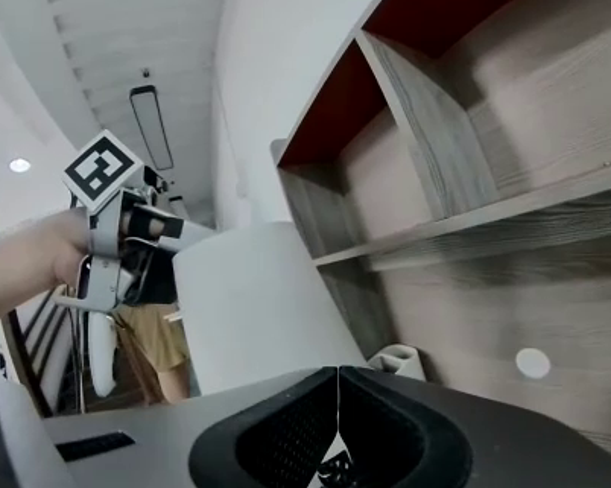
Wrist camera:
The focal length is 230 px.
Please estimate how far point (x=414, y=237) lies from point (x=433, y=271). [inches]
6.9

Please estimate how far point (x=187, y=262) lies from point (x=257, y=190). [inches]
41.7

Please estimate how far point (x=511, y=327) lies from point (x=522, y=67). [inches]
12.5

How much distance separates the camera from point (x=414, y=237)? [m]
0.190

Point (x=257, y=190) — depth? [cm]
117.1

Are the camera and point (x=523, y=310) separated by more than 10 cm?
yep

